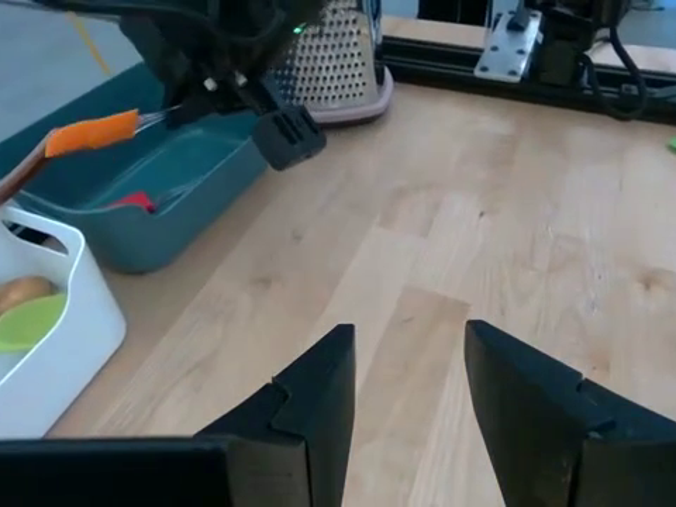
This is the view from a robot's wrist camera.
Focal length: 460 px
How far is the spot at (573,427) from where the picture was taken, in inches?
2.3 inches
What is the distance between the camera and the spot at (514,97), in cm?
48.8 centimeters
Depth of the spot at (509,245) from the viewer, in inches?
13.8 inches
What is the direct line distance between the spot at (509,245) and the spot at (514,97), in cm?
22.3 centimeters
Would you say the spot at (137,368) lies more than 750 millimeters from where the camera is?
No
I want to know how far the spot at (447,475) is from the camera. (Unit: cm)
24.2 centimeters
